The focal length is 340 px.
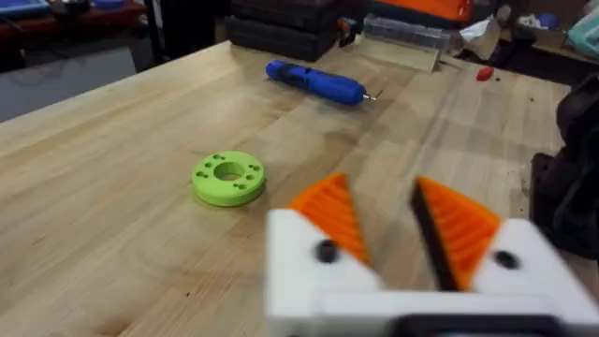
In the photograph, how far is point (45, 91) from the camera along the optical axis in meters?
1.322

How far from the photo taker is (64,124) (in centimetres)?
51.4

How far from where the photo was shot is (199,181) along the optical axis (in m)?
0.404

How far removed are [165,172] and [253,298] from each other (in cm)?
21.8

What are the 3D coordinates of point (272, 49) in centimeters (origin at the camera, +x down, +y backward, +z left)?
(-29.0, -80.4, 5.7)

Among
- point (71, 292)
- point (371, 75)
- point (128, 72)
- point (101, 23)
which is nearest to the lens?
point (71, 292)

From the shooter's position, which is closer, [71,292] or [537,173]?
[71,292]

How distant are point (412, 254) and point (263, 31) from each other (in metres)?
0.621

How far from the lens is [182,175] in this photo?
0.440 meters

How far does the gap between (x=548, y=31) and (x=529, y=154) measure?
4.037ft

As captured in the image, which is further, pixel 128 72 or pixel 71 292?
pixel 128 72

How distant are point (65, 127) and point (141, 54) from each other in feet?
7.862

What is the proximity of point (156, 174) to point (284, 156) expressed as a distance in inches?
6.80

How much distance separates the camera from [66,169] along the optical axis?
0.432m

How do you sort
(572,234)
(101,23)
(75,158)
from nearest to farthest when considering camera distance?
(572,234) → (75,158) → (101,23)

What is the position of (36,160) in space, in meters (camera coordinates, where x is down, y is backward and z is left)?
(-0.015, -0.442, 0.338)

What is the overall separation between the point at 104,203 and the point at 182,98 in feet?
0.888

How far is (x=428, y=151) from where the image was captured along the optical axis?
0.529 metres

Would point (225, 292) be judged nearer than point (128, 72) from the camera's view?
Yes

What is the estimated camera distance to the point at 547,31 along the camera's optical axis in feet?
4.609

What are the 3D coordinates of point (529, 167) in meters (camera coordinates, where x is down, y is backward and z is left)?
(-0.007, -0.514, -0.351)

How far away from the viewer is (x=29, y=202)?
38.4cm

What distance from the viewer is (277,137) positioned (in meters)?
0.529
